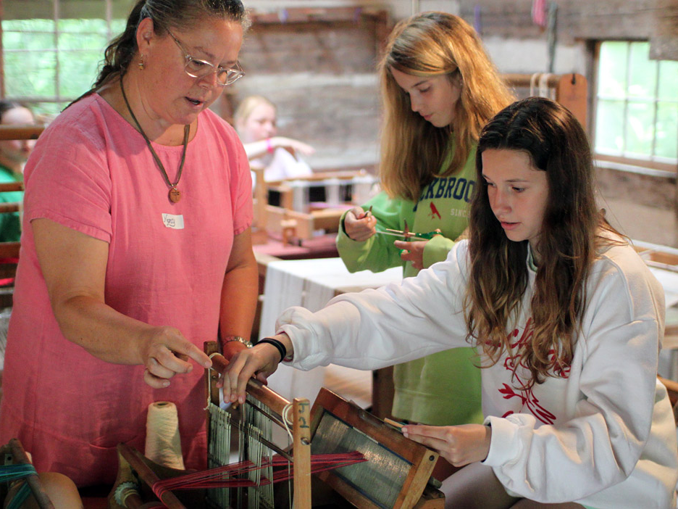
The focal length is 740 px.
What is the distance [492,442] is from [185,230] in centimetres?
71

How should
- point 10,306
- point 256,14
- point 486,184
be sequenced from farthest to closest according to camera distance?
point 256,14 → point 10,306 → point 486,184

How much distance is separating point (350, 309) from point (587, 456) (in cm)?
54

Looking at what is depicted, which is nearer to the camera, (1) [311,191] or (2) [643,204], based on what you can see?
(2) [643,204]

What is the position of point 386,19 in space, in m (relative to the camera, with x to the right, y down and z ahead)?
(0.38, -1.88, 5.88)

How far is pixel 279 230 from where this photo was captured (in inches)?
170

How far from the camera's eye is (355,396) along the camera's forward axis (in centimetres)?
287

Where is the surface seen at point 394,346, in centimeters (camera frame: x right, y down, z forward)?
(11, 19, 152)

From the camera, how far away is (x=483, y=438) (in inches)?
44.6

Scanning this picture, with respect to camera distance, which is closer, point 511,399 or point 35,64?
point 511,399

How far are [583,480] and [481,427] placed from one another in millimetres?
193

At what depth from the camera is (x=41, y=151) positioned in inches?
53.0

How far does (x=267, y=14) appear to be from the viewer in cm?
569

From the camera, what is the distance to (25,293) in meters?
1.44

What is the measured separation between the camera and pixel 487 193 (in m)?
1.48

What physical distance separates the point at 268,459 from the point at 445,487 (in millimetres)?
393

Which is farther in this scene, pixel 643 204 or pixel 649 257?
pixel 643 204

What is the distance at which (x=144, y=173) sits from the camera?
1410 mm

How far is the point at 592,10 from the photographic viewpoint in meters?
3.90

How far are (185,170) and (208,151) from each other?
0.26 ft

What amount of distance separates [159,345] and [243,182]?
0.53 metres

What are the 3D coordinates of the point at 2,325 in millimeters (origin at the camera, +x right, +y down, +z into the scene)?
(-1042, 221, 2287)

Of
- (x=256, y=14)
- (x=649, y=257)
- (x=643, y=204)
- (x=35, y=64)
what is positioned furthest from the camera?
(x=256, y=14)
